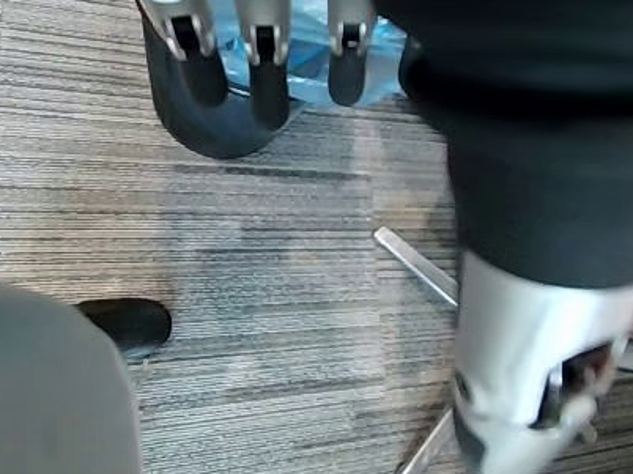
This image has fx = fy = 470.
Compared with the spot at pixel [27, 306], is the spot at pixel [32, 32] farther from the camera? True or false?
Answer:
true
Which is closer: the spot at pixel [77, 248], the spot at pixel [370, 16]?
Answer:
the spot at pixel [370, 16]
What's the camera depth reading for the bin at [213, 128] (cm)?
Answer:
50.9 centimetres
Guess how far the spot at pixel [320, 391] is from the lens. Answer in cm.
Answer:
60.8 centimetres
